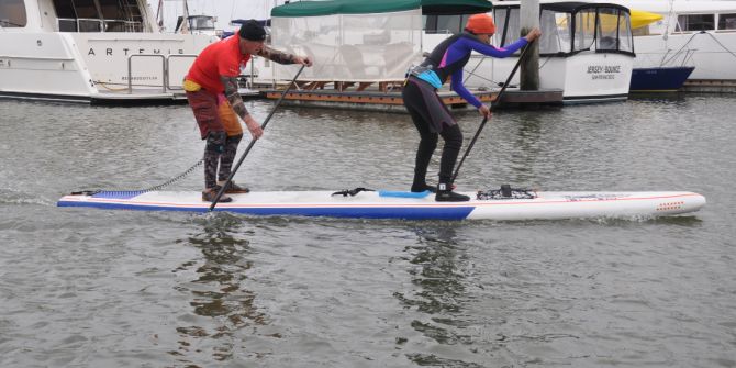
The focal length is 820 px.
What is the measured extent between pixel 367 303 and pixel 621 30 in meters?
20.6

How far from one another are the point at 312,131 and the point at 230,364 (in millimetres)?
11252

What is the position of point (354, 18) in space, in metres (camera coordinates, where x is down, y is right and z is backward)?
(-4.09, -0.34, -20.23)

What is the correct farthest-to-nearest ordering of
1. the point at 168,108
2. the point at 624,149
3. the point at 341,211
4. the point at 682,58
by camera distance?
the point at 682,58, the point at 168,108, the point at 624,149, the point at 341,211

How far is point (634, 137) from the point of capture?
14875mm

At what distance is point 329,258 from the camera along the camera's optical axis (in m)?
6.69

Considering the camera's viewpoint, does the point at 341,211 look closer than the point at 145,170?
Yes

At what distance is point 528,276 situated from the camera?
6.26m

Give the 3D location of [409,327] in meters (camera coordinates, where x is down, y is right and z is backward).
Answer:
(0.90, 0.26, -5.15)

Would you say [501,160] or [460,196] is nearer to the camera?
[460,196]

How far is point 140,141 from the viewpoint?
14.1 meters

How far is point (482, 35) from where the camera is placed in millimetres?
8070

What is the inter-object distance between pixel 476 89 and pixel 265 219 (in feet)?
47.7

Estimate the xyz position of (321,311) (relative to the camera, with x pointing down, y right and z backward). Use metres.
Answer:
(0.84, -0.31, -5.43)

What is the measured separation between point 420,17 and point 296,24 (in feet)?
12.8

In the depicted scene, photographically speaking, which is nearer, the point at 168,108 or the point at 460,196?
the point at 460,196

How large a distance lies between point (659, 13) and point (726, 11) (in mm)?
2505

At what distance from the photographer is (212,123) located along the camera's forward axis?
8227 millimetres

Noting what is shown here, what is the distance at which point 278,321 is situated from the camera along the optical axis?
5242 millimetres

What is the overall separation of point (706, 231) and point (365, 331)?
4119 millimetres

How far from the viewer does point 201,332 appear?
5.03 m

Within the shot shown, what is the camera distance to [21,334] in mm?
4973

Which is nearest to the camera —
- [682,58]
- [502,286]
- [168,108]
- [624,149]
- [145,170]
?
[502,286]
